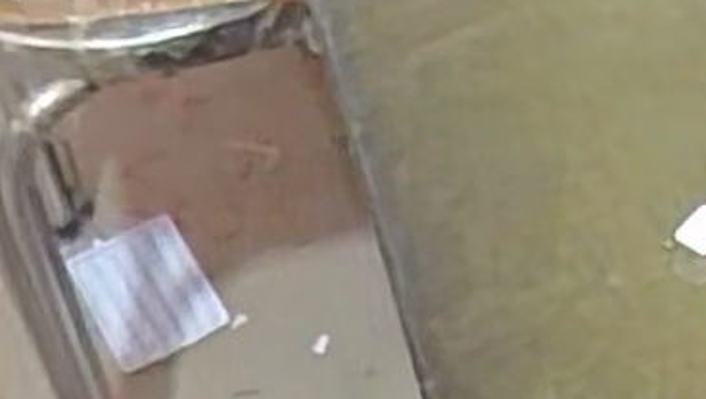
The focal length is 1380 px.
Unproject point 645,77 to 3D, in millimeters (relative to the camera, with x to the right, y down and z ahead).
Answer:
(74, -31, 345)

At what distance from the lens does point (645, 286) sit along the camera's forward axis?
30.7cm

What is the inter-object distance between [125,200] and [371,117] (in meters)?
0.918

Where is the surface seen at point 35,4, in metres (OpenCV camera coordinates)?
(-0.156, -0.096, 0.697)

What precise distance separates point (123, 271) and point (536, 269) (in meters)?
0.868

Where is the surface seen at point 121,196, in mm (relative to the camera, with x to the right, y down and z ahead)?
(-201, -3, 1234)

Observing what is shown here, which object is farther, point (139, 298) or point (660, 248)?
point (139, 298)

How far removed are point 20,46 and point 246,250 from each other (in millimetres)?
536

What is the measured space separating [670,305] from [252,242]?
3.064ft

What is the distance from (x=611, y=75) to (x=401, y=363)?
761mm

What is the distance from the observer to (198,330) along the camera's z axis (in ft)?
3.735

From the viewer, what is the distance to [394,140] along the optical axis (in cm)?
33.7

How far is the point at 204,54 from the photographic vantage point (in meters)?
0.707

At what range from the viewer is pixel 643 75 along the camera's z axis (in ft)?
1.133

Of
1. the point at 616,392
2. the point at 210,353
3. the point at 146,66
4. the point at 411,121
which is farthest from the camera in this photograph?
the point at 210,353

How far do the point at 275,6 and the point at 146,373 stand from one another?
499mm

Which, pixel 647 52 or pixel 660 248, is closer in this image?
pixel 660 248

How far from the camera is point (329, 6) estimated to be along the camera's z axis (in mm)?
362

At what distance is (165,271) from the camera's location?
45.49 inches

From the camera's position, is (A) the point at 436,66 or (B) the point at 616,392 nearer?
(B) the point at 616,392

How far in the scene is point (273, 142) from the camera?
4.060 ft

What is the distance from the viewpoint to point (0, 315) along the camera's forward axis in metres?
1.149

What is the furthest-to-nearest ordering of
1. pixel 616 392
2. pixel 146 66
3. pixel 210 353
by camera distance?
pixel 210 353 → pixel 146 66 → pixel 616 392
